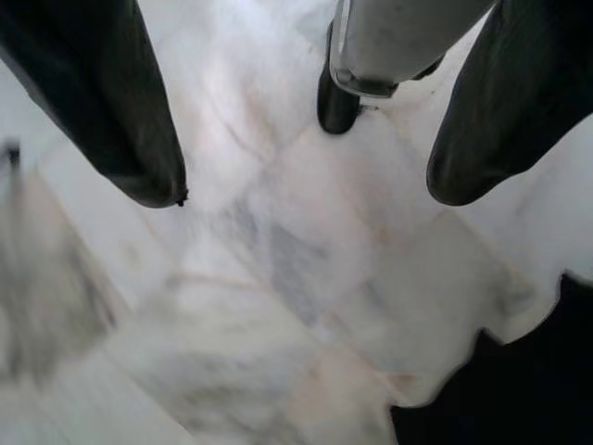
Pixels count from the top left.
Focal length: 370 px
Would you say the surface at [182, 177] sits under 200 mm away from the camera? Yes.
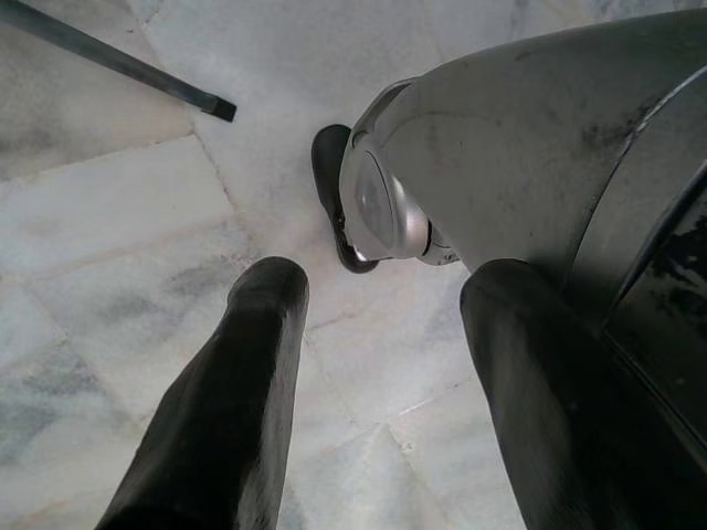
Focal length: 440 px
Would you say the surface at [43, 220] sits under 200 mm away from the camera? No.
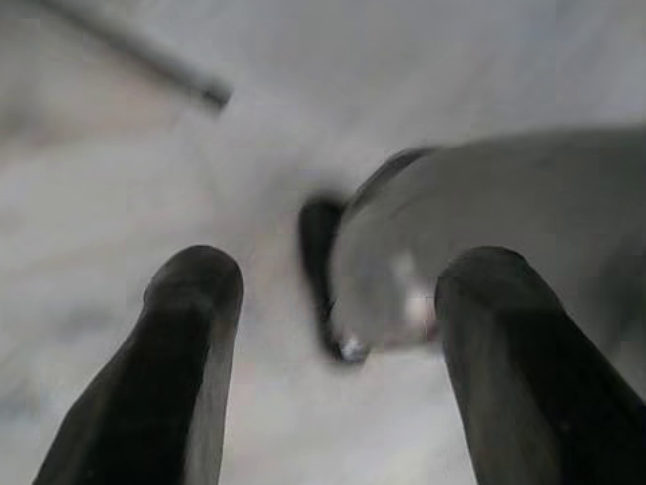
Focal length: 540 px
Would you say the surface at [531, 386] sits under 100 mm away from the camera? Yes.
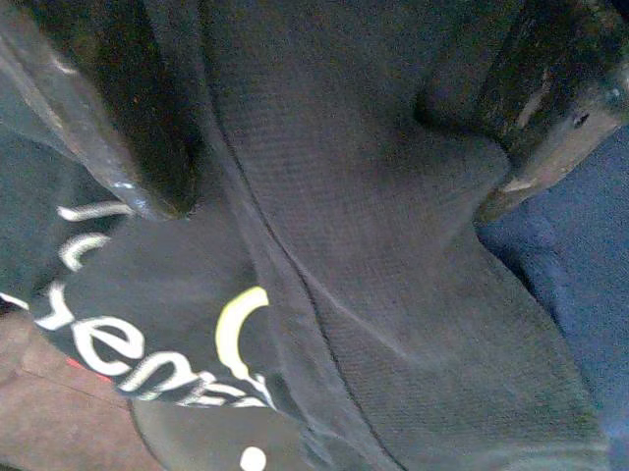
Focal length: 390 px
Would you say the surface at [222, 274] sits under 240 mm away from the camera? Yes.
